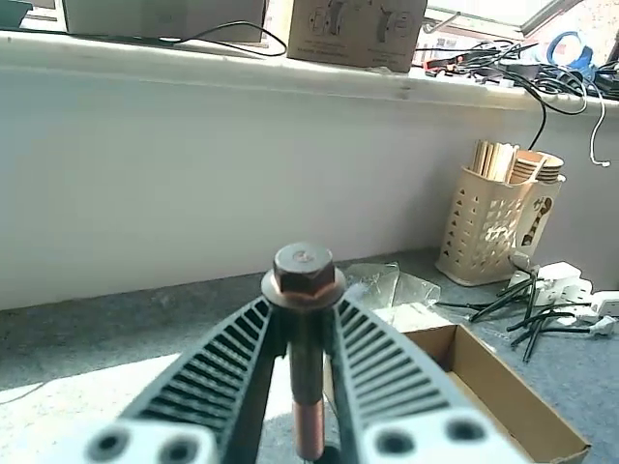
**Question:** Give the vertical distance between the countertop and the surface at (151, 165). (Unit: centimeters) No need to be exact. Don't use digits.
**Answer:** Fifteen centimetres.

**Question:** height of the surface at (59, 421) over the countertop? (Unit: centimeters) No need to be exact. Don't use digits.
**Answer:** Zero centimetres.

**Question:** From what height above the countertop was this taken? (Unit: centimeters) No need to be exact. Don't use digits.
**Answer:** Twenty-nine centimetres.

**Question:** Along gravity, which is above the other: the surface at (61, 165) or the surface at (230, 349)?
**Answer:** The surface at (230, 349).

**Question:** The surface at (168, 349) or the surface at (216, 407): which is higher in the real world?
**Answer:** The surface at (216, 407).

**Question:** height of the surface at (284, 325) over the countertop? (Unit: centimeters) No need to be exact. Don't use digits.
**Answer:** Twenty-two centimetres.

